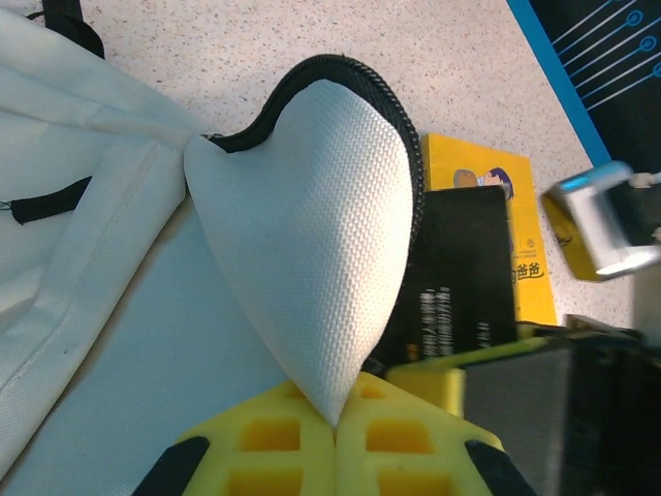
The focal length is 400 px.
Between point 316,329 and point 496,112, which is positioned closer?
point 316,329

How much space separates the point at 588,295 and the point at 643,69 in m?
0.304

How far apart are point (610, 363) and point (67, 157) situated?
307 millimetres

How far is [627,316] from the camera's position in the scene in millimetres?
508

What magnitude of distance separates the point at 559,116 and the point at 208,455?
2.055ft

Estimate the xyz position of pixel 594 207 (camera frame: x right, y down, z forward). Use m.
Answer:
(0.096, -0.015, 0.145)

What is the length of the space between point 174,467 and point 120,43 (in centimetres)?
36.6

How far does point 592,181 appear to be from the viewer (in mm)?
144

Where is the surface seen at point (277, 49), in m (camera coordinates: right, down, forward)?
(-0.051, -0.192, 0.386)

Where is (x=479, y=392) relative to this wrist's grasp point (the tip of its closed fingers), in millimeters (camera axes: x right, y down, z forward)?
(45, 11, 32)

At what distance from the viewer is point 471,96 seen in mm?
482

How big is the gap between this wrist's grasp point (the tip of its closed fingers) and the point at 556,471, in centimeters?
8.5

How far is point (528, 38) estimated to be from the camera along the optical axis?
562 mm

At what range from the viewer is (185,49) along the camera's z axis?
0.348 m

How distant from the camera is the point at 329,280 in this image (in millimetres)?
73

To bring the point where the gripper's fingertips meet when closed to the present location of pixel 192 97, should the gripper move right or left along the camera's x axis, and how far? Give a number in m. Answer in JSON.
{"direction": "left", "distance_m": 0.119}

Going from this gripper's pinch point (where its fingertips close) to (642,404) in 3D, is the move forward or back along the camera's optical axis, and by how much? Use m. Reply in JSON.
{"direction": "forward", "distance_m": 0.031}

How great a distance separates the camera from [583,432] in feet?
0.422

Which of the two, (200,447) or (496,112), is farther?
(496,112)

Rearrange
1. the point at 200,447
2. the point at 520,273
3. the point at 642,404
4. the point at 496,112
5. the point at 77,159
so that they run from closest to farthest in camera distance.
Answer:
the point at 200,447, the point at 642,404, the point at 77,159, the point at 520,273, the point at 496,112

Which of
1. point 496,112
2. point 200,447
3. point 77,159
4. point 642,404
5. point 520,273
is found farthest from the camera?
point 496,112

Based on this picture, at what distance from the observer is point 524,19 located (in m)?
0.570

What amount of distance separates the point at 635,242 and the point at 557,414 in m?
0.067

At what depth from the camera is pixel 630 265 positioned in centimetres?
14.0

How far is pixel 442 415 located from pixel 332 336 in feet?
0.078

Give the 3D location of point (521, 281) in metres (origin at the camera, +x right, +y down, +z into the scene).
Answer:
(0.199, 0.036, 0.418)
